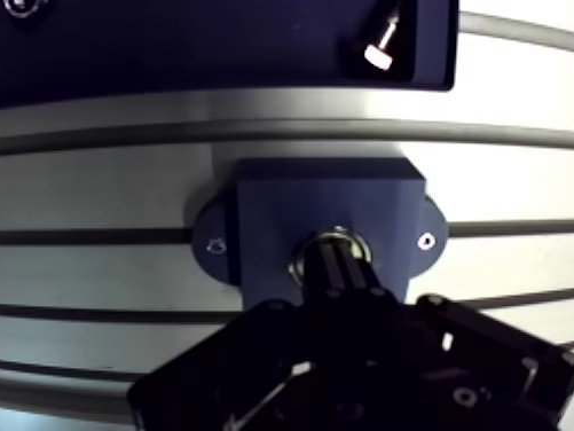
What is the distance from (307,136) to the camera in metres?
0.186

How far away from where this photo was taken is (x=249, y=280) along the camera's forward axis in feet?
0.604

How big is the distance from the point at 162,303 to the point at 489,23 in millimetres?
209

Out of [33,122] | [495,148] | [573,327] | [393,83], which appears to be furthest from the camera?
[573,327]

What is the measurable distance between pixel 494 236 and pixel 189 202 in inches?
6.12

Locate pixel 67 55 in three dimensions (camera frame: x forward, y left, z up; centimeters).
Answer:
(15.3, 8.7, 6.5)

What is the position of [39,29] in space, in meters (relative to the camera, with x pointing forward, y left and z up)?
(0.146, 0.099, 0.077)

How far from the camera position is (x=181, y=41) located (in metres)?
0.155

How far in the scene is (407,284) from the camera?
0.191 m

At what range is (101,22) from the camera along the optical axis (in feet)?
0.487

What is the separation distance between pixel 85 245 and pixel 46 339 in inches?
3.12

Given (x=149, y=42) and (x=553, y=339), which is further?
(x=553, y=339)

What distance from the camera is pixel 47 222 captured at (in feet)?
0.632

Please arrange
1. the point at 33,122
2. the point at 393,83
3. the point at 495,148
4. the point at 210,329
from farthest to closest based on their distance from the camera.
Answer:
the point at 210,329, the point at 495,148, the point at 33,122, the point at 393,83

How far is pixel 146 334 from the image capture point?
0.228 m

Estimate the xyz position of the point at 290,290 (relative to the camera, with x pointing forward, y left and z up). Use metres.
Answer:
(0.187, -0.002, -0.032)

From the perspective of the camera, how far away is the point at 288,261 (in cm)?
18.0

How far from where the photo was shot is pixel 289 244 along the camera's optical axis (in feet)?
0.583

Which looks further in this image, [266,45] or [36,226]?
[36,226]

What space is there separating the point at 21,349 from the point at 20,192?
0.373ft

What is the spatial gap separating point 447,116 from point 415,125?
0.050 ft

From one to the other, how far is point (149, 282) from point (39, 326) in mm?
83

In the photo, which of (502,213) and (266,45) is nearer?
(266,45)
